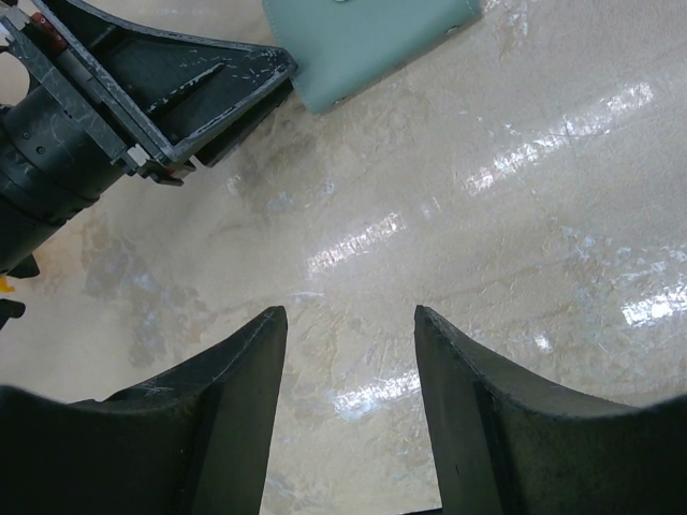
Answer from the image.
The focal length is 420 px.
Between the surface at (258, 231) and the surface at (146, 174), the one lying at greater depth is the surface at (258, 231).
Between the surface at (93, 179) and the surface at (616, 101), the one lying at greater depth is the surface at (93, 179).
Between the surface at (298, 72) and the surface at (27, 37), the one lying at greater depth is the surface at (298, 72).
A string stretched from the surface at (298, 72) to the surface at (93, 179) would measure 125 millimeters.
